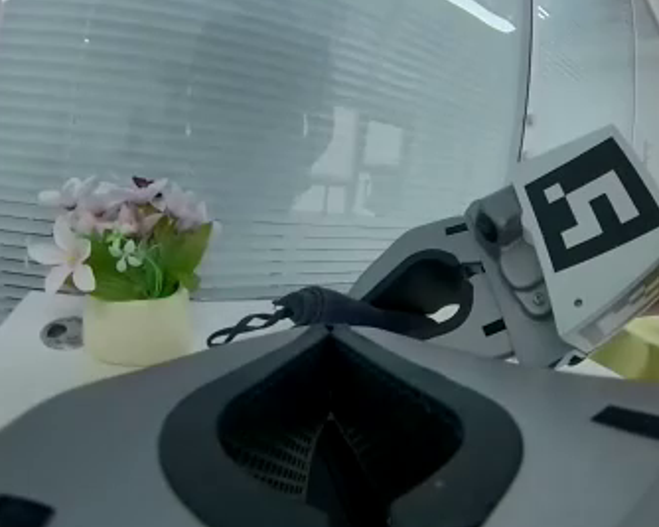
Now determine: point (537, 14) or the spot at (322, 306), which is farther from the camera?
Answer: point (537, 14)
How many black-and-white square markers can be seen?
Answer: There is one black-and-white square marker.
From the camera's viewpoint, is point (251, 40) closer in than point (253, 283)? (yes/no)
Answer: yes
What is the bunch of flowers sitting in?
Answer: The flowers are sitting in a pale yellow pot.
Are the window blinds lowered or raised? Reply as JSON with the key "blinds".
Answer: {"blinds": "lowered"}
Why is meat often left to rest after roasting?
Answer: Resting helps the meat hold on to its juices when it is cut.
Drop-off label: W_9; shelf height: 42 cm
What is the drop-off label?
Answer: The drop-off label is W_9.
